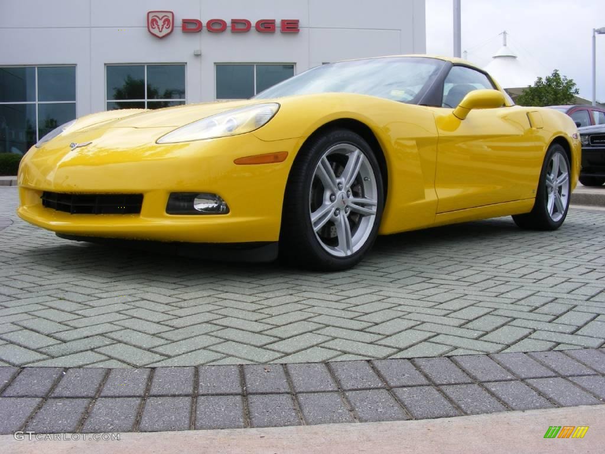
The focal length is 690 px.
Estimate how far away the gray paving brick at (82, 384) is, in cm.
203.1
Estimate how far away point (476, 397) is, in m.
1.97
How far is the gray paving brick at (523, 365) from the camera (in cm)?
225.0
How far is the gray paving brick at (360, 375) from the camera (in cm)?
213.5
